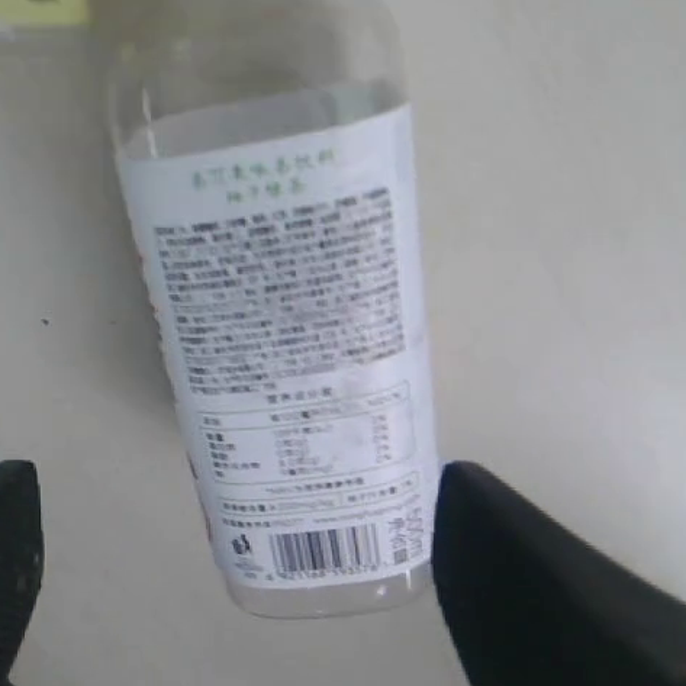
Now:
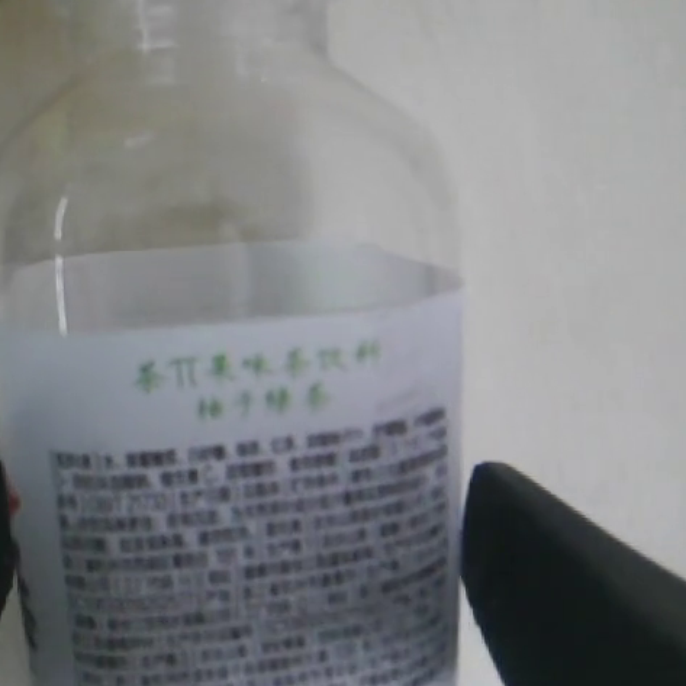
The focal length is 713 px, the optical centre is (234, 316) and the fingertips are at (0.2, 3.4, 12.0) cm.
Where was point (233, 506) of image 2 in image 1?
[254, 252]
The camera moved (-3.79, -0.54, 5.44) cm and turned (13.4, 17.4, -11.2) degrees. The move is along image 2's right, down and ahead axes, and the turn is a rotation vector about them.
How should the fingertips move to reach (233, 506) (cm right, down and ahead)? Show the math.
Same point in image 1: (254, 252)
Lens distortion: small
Corrected for the turn = (254, 252) rotated by (-13.4, -17.4, 11.2) degrees = (28, 404)
Disparity in x = 28 - 233 = -205 px
Pixels from centre = 28 - 234 = -206 px
Depth = (focal length * move right - pixels from centre * move ahead) / disparity = (713 * (-3.79) - (-206) * 5.44) / (-205) = (-2702.27 - (-1120.64)) / (-205) = -1581.63 / (-205) = 7.7 cm
Right of the camera = (x - centre x) * depth / focal length = (233 - 234) * 7.7 / 713 = 0.0 cm
Down from the camera = (y - centre y) * depth / focal length = (506 - 316) * 7.7 / 713 = 2.1 cm
Offset = (right, down, depth) - fingertips = (0.0, 2.1, 7.7) - (0.2, 3.4, 12.0) = (-0.2, -1.3, -4.3) cm
Would closing now pinch that exact spot? no
